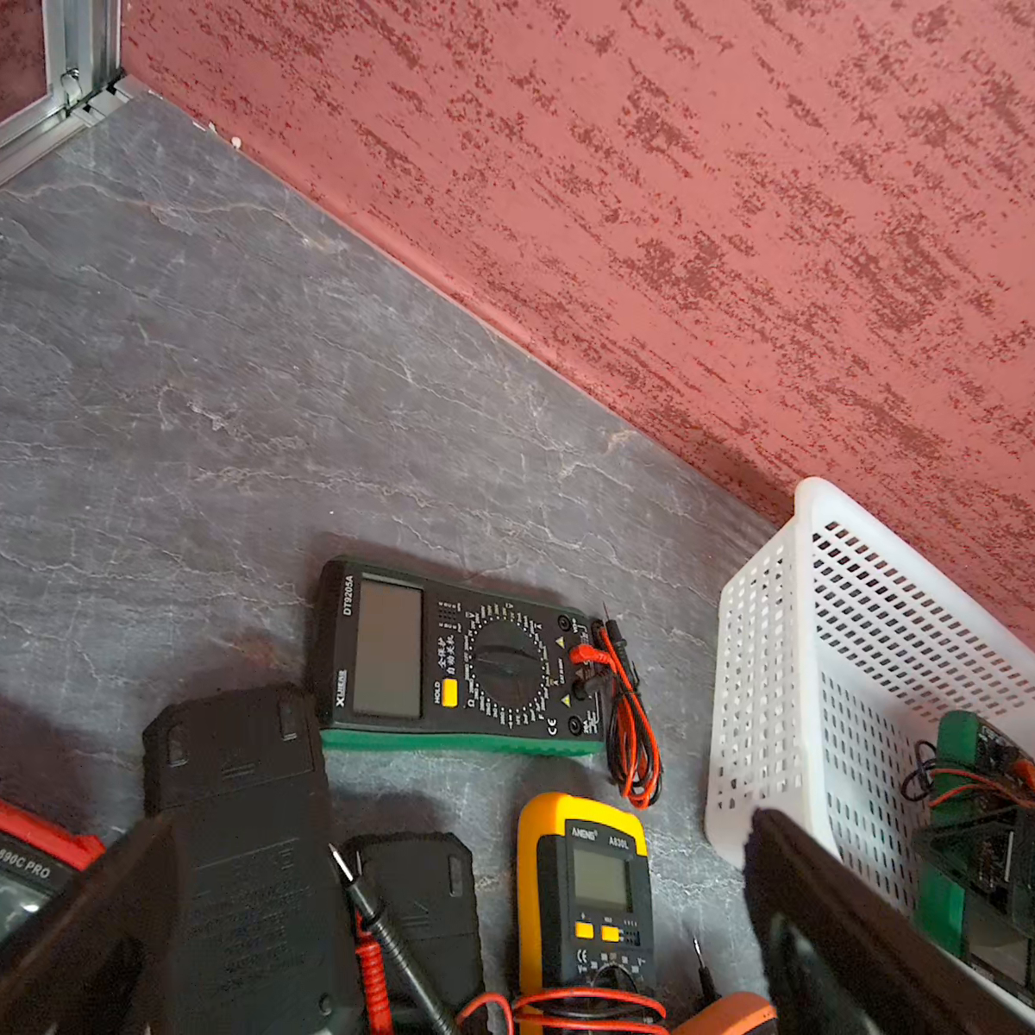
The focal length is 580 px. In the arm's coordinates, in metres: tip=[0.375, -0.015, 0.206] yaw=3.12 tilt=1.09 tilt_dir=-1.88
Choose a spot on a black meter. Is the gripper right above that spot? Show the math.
Black meter: pixel (248, 807)
Going straight down, the gripper lands at: (260, 869)
Offset right in the image ≈ -0.006 m
Offset up in the image ≈ 0.018 m
Image right, in the arm's axes = (cos(yaw), sin(yaw)) = (cos(3.12), sin(3.12)) = (-1.000, 0.022)
Image up, in the arm's axes = (-sin(yaw), cos(yaw)) = (-0.022, -1.000)
Move = offset right × image right + offset up × image up = -0.006 × (-1.000, 0.022) + 0.018 × (-0.022, -1.000) = (0.006, -0.018) m
Target = tip + move = (0.375, -0.015) + (0.006, -0.018) = (0.381, -0.033) m
Distance to move = √(0.006² + (-0.018)²) = 0.019 m
Lined up (within 0.02 m)? 0.019 < 0.02, so yes
